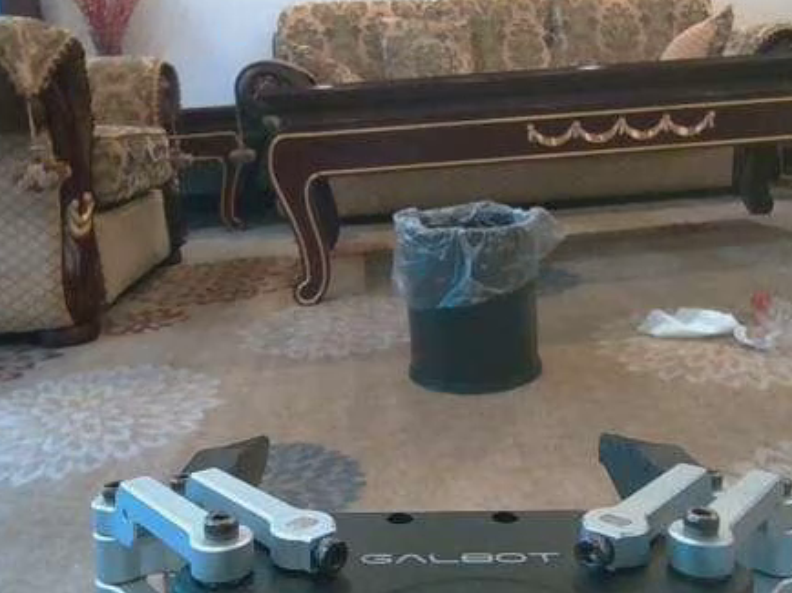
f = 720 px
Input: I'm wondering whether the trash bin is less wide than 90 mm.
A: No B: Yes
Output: A
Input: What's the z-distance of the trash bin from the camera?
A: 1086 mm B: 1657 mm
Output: A
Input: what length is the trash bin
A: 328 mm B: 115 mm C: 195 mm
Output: A
